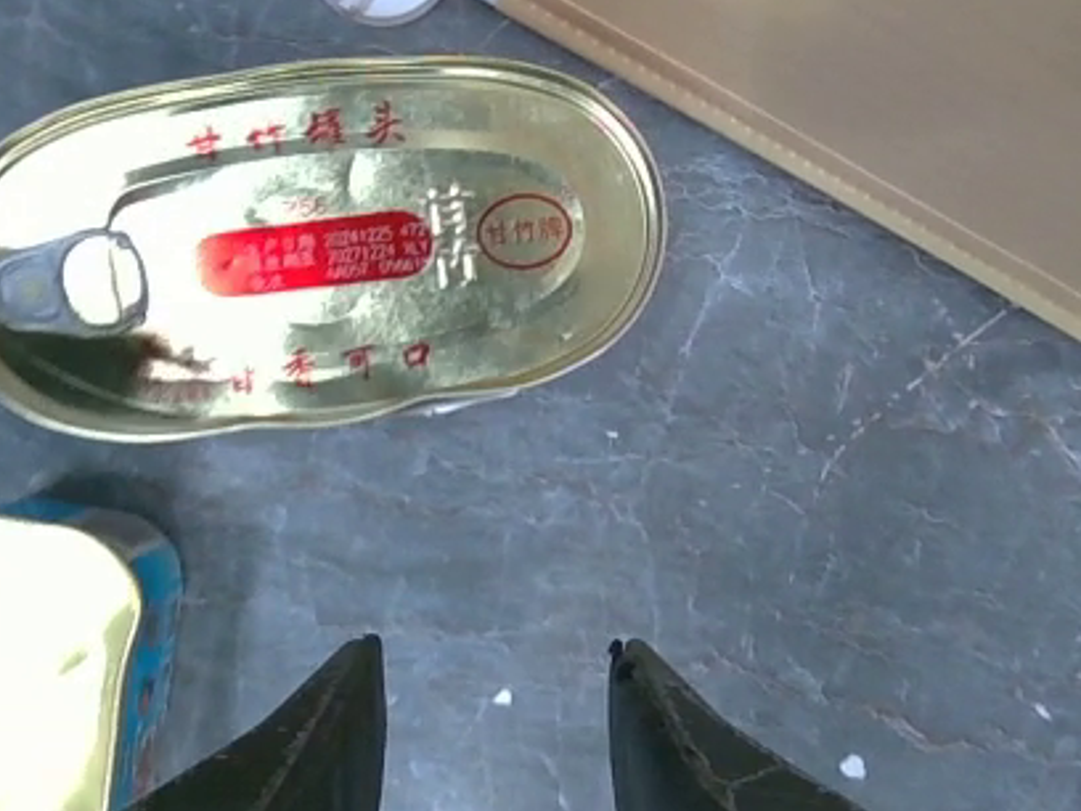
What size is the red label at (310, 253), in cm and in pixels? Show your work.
True span ≈ 4.8 cm
Edge pixels: (198, 267), (430, 240)
Span in pixels = √((430 - 198)² + (267 - 240)²) = 234 px
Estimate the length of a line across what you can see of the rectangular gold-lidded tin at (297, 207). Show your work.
True span ≈ 7.2 cm
Edge pixels: (283, 66), (319, 425)
Span in pixels = √((319 - 283)² + (425 - 66)²) = 361 px
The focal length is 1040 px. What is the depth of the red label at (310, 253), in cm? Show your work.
Distance from the camera = focal length × true span / span in pixels = 1040 × 4.8 / 234 = 21.3 cm
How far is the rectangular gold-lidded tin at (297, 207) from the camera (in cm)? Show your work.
Distance from the camera = focal length × true span / span in pixels = 1040 × 7.2 / 361 = 20.7 cm
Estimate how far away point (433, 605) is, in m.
0.27
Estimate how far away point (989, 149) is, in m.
0.19
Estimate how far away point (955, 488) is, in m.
0.27
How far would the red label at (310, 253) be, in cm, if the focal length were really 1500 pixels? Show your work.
Distance from the camera = focal length × true span / span in pixels = 1500 × 4.8 / 234 = 30.8 cm
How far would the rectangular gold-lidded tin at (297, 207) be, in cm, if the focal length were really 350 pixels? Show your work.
Distance from the camera = focal length × true span / span in pixels = 350 × 7.2 / 361 = 7.0 cm
